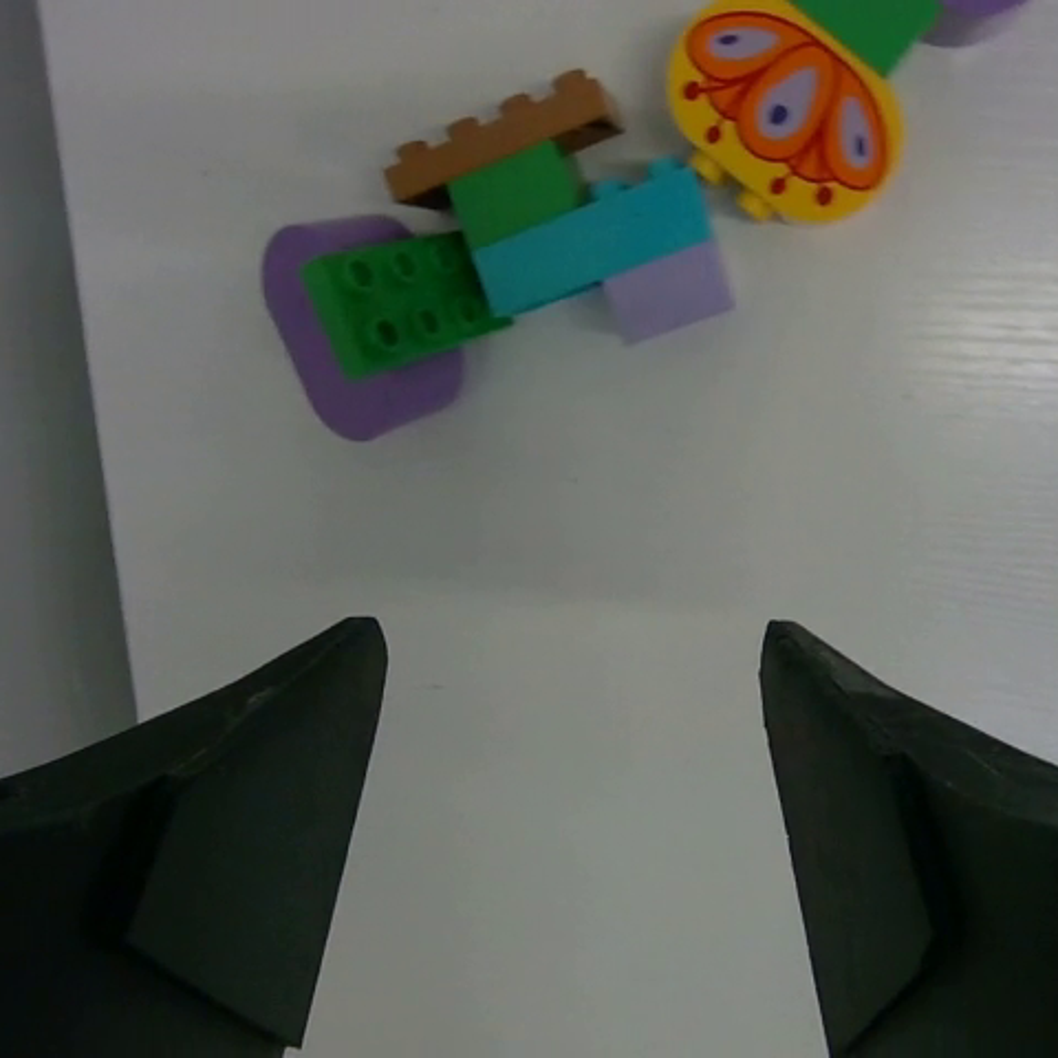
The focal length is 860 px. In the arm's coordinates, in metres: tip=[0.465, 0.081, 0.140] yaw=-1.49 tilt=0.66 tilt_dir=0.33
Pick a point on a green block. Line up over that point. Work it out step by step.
Green block: at (397, 303)
Spot straight below the gripper: (662, 488)
Error right in the picture ≈ -0.066 m
Error up in the picture ≈ 0.057 m
Picture right, in the arm's axes = (cos(yaw), sin(yaw)) = (cos(-1.49), sin(-1.49)) = (0.081, -0.997)
Picture up, in the arm's axes = (-sin(yaw), cos(yaw)) = (0.997, 0.081)
Move = error right × picture right + error up × picture up = -0.066 × (0.081, -0.997) + 0.057 × (0.997, 0.081) = (0.051, 0.070) m
Target = tip + move = (0.465, 0.081) + (0.051, 0.070) = (0.516, 0.151) m
Length of the move = √(0.051² + 0.070²) = 0.087 m
Lined up before the move (within 0.02 m)? 0.087 ≥ 0.02, so no
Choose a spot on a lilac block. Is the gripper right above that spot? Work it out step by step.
Lilac block: at (679, 287)
Spot straight below the gripper: (662, 488)
Error right in the picture ≈ 0.008 m
Error up in the picture ≈ 0.061 m
Picture right, in the arm's axes = (cos(yaw), sin(yaw)) = (cos(-1.49), sin(-1.49)) = (0.081, -0.997)
Picture up, in the arm's axes = (-sin(yaw), cos(yaw)) = (0.997, 0.081)
Move = error right × picture right + error up × picture up = 0.008 × (0.081, -0.997) + 0.061 × (0.997, 0.081) = (0.061, -0.003) m
Target = tip + move = (0.465, 0.081) + (0.061, -0.003) = (0.526, 0.078) m
Length of the move = √(0.061² + (-0.003)²) = 0.061 m
Lined up (within 0.02 m)? 0.061 ≥ 0.02, so no
